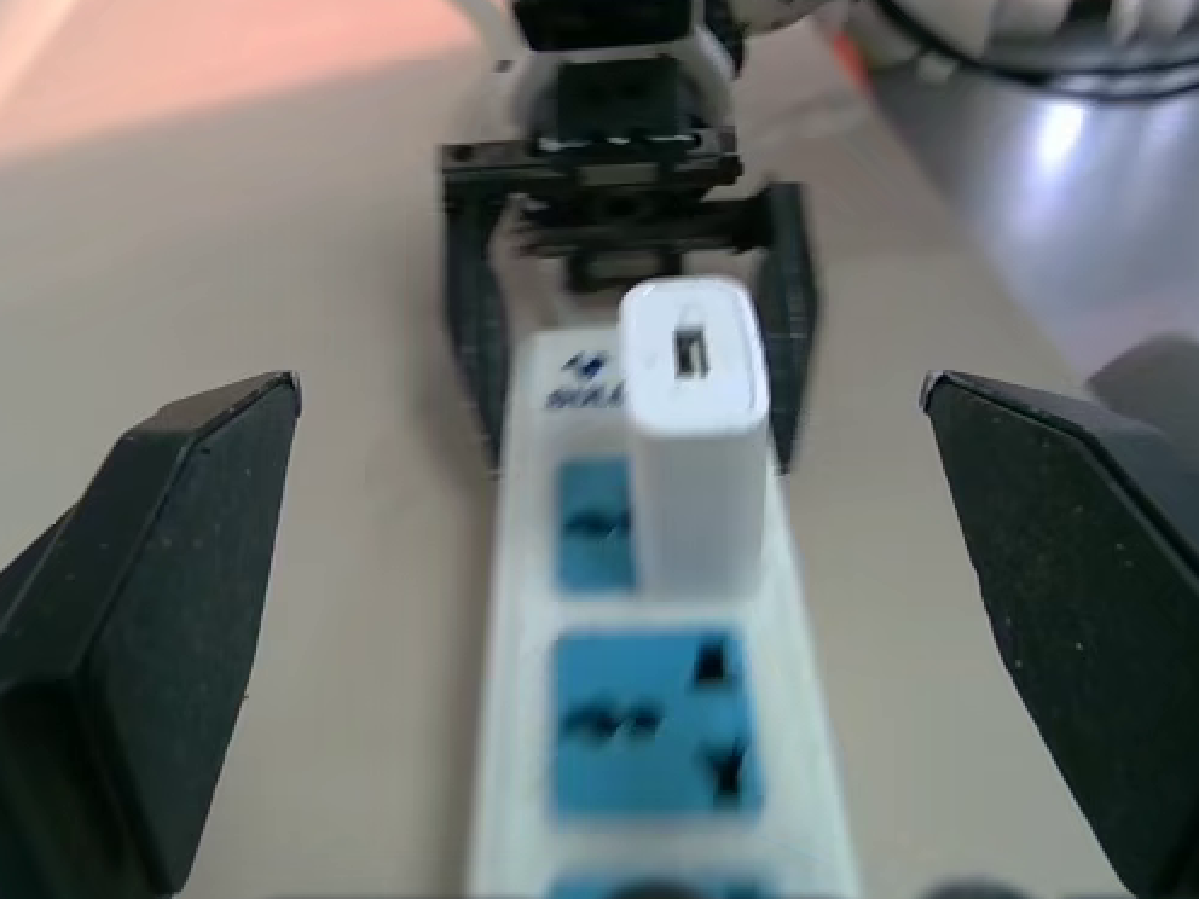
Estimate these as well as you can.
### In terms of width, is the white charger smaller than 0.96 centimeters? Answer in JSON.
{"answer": false}

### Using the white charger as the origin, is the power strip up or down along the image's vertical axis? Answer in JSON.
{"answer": "down"}

